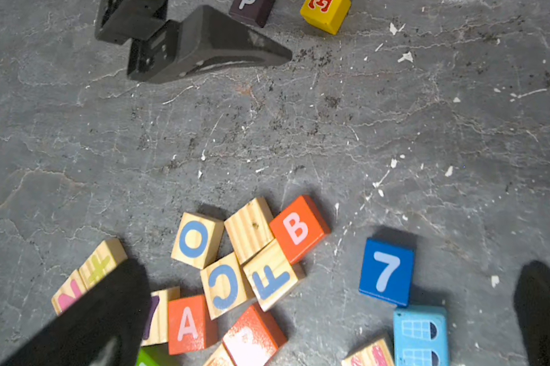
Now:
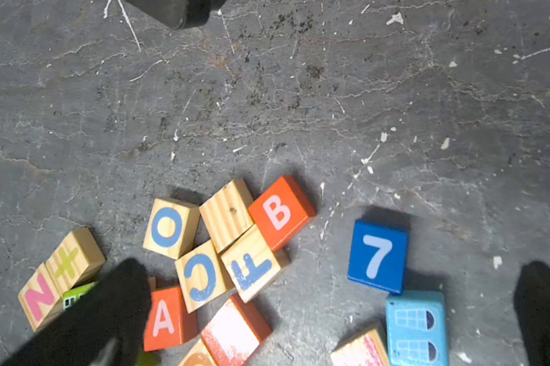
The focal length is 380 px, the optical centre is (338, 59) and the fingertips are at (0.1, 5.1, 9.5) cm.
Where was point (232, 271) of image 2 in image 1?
[253, 282]
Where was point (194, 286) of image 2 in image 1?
[217, 294]
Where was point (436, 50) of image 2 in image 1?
[442, 87]
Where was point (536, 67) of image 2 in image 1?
[530, 105]
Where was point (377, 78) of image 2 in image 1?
[389, 110]
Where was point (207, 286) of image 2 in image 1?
[229, 295]
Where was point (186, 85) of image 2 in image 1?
[214, 110]
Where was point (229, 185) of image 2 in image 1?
[252, 202]
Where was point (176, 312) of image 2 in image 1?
[200, 318]
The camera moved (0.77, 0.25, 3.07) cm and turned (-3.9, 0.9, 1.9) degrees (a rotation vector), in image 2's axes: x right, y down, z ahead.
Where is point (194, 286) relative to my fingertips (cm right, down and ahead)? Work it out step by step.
Same point in image 1: (217, 294)
Lens distortion: small
With the camera's turn undone = (217, 294) rotated by (3.9, -0.9, -1.9) degrees = (222, 264)
Shift in x = 222 − 194 = 28 px
Pixels from centre = 222 − 338 = -116 px
Depth = (focal length × move right − pixels from centre × move ahead) / shift = (380 × 0.77 − (-116) × 3.07) / 28 = (292.6 − (-356.12)) / 28 = 648.72 / 28 = 23.2 cm
Right of the camera ≈ -8.7 cm
Down from the camera ≈ 12.9 cm
Offset = (right, down, depth) − fingertips = (-8.7, 12.9, 23.2) − (0.1, 5.1, 9.5) = (-8.8, 7.8, 13.7) cm
If I closed now, would that point be between the fingertips? no
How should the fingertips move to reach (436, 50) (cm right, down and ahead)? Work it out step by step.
Same point in image 1: (442, 87)
Lens distortion: small
With the camera's turn undone = (442, 87) rotated by (3.9, -0.9, -1.9) degrees = (436, 58)
Shift in y = 58 − 50 = 8 px, too small to triangulate
Depth ≈ 23.8 cm
Right of the camera = (x − centre x) × depth / focal length = (436 − 338) × 23.8 / 380 = 6.1 cm
Down from the camera = (y − centre y) × depth / focal length = (50 − 59) × 23.8 / 380 = -0.6 cm
Offset = (right, down, depth) − fingertips = (6.1, -0.6, 23.8) − (0.1, 5.1, 9.5) = (6.0, -5.7, 14.3) cm
If I closed now, would that point be between the fingertips? no
